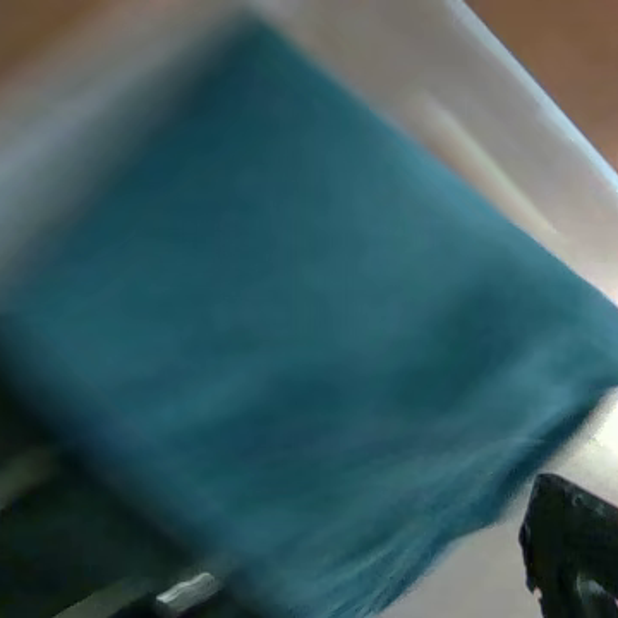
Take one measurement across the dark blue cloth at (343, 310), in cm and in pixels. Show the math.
Physical size ≈ 18.6 cm
Edge pixels: (161, 520), (458, 179)
Size in the image = √((458 − 161)² + (520 − 179)²) = 452 px
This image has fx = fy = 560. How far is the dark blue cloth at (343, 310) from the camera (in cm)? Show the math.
Distance = focal length × physical size / size in the image = 560 × 18.6 / 452 = 23.0 cm
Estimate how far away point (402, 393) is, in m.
0.222
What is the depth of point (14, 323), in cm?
21.6
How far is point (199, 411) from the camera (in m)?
0.224
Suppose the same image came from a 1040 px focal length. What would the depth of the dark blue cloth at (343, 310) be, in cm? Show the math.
Distance = focal length × physical size / size in the image = 1040 × 18.6 / 452 = 42.8 cm
